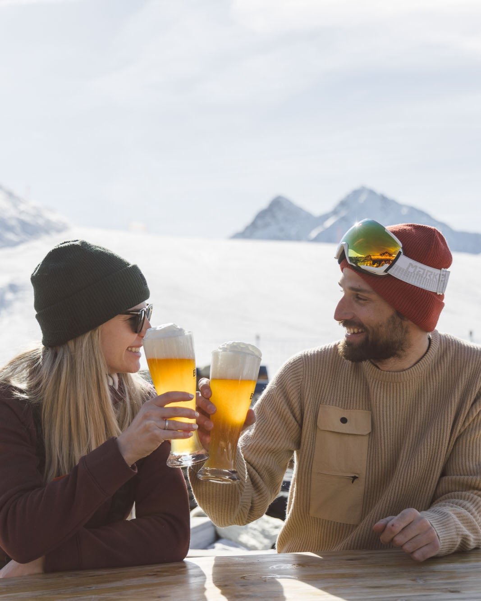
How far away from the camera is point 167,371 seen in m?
1.48

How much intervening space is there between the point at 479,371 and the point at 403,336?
26cm

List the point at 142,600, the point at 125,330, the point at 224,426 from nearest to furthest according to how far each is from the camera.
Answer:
the point at 142,600
the point at 224,426
the point at 125,330

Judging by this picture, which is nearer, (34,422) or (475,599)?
(475,599)

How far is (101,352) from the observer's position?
1.91 m

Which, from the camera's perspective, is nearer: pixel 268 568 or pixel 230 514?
pixel 268 568

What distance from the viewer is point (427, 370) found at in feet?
7.25

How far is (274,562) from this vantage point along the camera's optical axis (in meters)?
1.61

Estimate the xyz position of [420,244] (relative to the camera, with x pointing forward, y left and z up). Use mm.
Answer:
(2246, -600, 187)

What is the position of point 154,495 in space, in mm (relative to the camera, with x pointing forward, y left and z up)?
(1758, 225, -510)

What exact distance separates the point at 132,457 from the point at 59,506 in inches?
7.5

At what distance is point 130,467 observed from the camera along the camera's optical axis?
1.50 meters

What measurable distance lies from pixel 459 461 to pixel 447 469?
0.05 meters

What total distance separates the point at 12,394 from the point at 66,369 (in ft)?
0.55

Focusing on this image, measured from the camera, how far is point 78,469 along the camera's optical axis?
1511 mm

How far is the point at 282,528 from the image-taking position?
232 centimetres

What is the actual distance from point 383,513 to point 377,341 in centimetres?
53

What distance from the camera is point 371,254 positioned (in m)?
2.21

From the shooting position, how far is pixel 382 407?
7.12 ft

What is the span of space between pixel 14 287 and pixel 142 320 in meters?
18.2

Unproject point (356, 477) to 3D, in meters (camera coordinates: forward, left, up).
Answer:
(2.14, -0.37, -0.56)

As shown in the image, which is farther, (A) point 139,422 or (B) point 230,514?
(B) point 230,514

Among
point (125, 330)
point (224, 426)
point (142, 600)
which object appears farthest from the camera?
point (125, 330)
